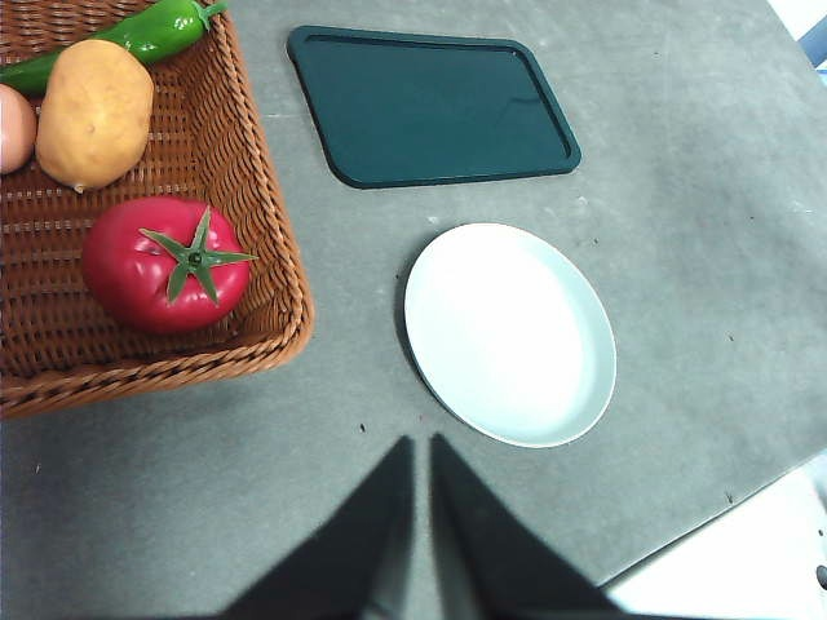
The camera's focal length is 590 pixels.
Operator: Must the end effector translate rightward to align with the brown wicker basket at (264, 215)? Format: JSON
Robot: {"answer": false}
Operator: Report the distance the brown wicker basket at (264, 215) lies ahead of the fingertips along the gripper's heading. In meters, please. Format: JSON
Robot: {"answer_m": 0.257}
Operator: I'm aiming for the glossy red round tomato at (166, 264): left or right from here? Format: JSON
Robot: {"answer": "left"}
